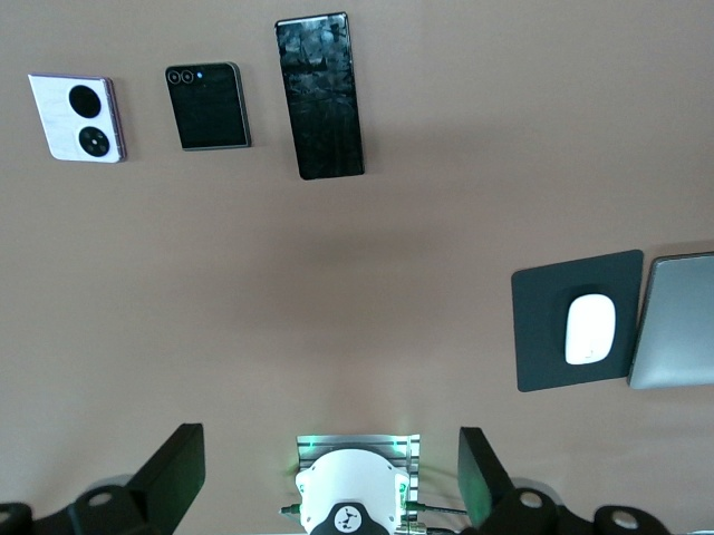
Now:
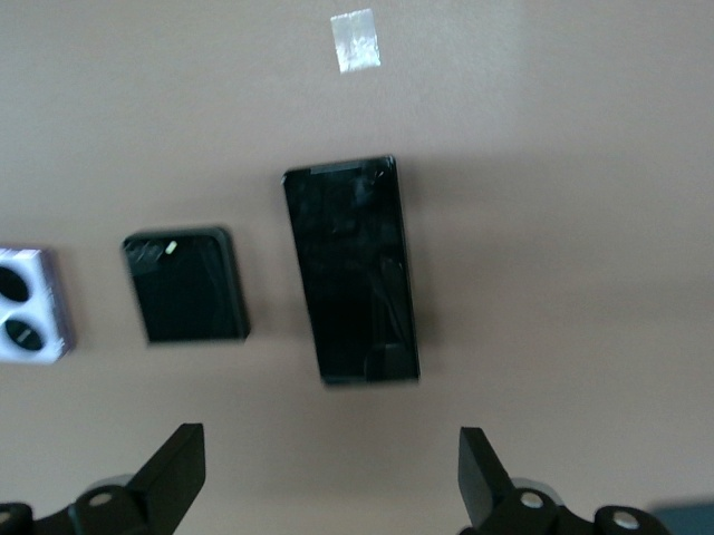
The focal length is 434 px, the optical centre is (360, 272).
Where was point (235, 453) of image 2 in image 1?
[241, 237]
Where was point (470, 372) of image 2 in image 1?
[398, 171]
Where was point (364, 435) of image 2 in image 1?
[329, 220]
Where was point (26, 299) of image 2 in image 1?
[95, 115]
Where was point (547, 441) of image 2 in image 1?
[448, 223]
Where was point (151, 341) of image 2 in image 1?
[183, 148]
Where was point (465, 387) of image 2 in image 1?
[395, 182]
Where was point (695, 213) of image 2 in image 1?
[534, 57]
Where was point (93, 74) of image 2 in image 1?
out of view
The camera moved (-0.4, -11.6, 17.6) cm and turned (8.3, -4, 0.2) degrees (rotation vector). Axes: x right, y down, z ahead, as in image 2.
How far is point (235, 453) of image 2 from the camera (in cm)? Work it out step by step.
In image 1: (241, 237)
Lens distortion: small
With the camera's turn undone = (241, 237) rotated by (-8.3, 4, -0.2) degrees = (273, 300)
Parallax in y = 300 − 453 = -153 px
Pixels from centre = 300 − 272 = 28 px
Depth = (focal length × move down − pixels from centre × move ahead) / parallax = (434 × (-11.6) − 28 × 17.6) / (-153) = (-5034.4 − 492.8) / (-153) = -5527.2 / (-153) = 36.1 cm
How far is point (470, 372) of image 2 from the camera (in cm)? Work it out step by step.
In image 1: (398, 171)
Lens distortion: small
With the camera's turn undone = (398, 171) rotated by (-8.3, 4, -0.2) degrees = (427, 235)
Parallax in y = 235 − 372 = -137 px
Pixels from centre = 235 − 272 = -37 px
Depth = (focal length × move down − pixels from centre × move ahead) / parallax = (434 × (-11.6) − (-37) × 17.6) / (-137) = (-5034.4 − (-651.2)) / (-137) = -4383.2 / (-137) = 32.0 cm
